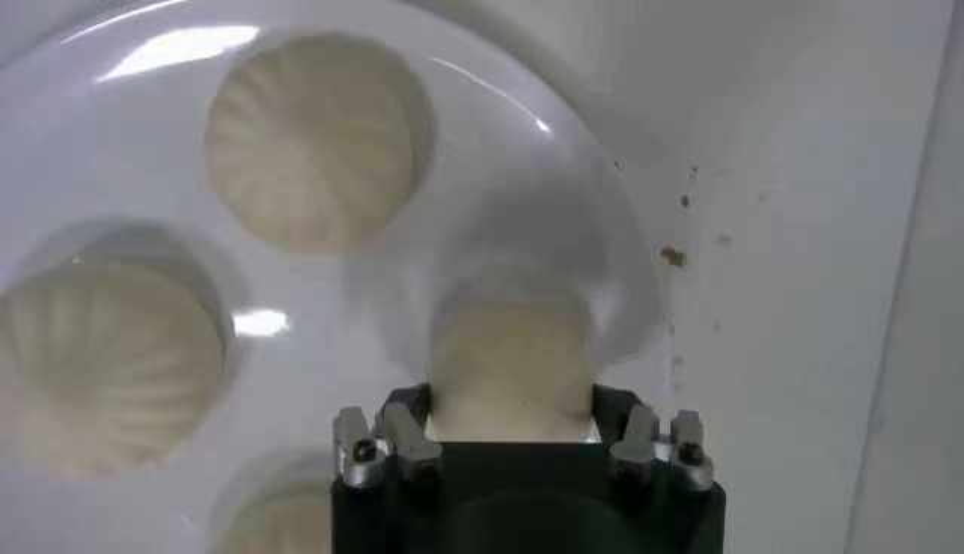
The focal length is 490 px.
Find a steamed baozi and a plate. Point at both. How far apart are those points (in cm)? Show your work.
Steamed baozi: at (109, 334), depth ≈ 17.6 cm
Plate: at (517, 228), depth ≈ 22.9 cm
Difference across the image ≈ 15.6 cm
Depth difference = 22.9 - 17.6 = 5.3 cm
Distance = √(difference across the image² + depth difference²) = √(15.6² + 5.3²) = 16.5 cm
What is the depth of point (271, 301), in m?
0.216
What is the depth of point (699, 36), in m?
0.248
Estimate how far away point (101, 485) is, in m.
0.209
